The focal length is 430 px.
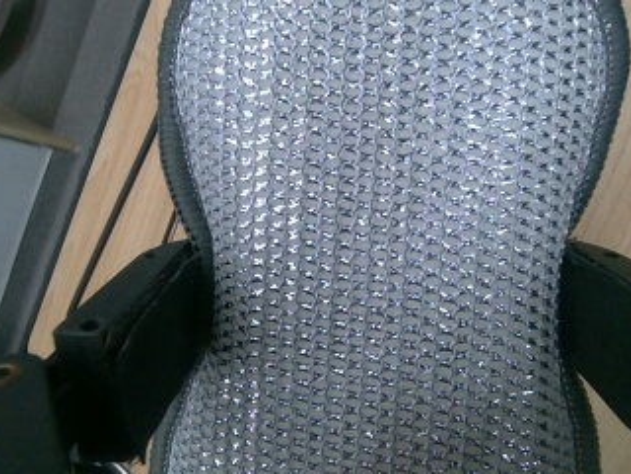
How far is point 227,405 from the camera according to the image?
0.083 metres

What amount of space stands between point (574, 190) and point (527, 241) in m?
0.013

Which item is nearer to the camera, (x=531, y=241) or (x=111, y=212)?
(x=531, y=241)

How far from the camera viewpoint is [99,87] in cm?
129.9

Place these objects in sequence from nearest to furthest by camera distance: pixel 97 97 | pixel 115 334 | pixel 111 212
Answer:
pixel 115 334
pixel 111 212
pixel 97 97

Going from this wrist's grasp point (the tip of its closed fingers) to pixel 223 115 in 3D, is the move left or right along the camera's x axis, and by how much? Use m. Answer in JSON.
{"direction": "left", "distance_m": 0.030}

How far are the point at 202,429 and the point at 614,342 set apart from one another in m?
0.076

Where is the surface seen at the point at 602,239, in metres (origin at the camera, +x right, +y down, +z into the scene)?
(0.149, 0.002, 0.216)

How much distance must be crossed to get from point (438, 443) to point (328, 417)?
2.1cm

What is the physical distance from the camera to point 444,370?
0.079 metres

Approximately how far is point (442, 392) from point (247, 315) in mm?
39

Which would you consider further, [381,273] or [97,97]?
[97,97]

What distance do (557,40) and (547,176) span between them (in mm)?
24

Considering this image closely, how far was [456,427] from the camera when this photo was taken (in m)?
0.080

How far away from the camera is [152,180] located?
35.9 cm

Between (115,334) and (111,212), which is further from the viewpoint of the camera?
(111,212)

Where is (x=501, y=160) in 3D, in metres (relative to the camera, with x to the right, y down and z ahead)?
(0.034, -0.014, 0.076)

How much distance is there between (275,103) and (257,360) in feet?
0.158

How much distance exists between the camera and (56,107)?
4.551 feet

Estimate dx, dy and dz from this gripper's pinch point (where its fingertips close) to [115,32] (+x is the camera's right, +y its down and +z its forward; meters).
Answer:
(-0.602, -0.610, 1.159)

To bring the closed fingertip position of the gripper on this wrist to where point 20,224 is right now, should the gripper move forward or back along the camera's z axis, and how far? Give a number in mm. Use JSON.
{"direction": "forward", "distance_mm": 1186}

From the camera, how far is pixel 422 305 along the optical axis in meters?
0.078

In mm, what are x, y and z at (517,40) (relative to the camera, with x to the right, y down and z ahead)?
(36, -35, 75)

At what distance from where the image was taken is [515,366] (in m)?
0.079

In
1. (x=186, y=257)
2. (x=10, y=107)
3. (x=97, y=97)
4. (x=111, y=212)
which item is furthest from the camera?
(x=10, y=107)

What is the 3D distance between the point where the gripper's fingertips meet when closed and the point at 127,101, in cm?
34.1

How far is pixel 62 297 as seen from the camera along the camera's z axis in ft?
1.334
